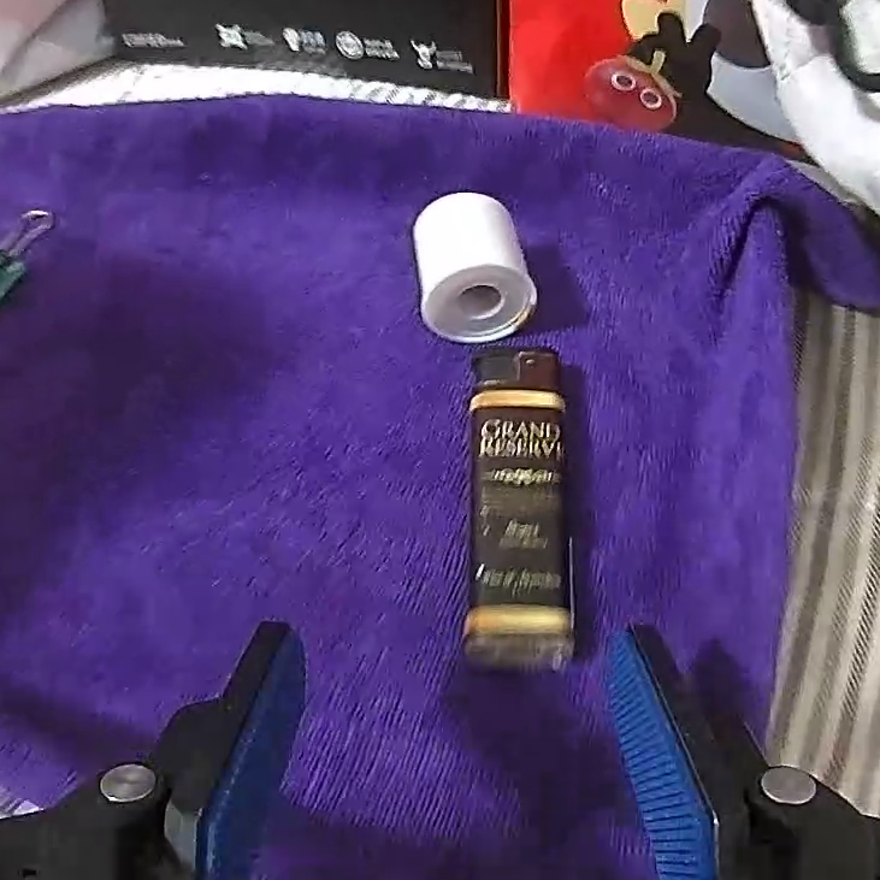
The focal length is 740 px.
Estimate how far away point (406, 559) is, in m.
0.169
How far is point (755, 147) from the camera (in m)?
0.223
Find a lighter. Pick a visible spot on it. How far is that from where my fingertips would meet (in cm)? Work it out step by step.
Where the fingertips would meet: at (465, 656), depth ≈ 12.9 cm
Lighter: at (523, 507), depth ≈ 16.3 cm
Forward = object depth - fingertip depth = 16.3 - 12.9 = 3.4 cm
Right of the fingertips ≈ 1.3 cm
Down from the fingertips ≈ -2.4 cm
Total distance = √(forward² + right² + down²) = √(3.4² + 1.3² + (-2.4)²) = 4.4 cm
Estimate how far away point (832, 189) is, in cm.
20.2
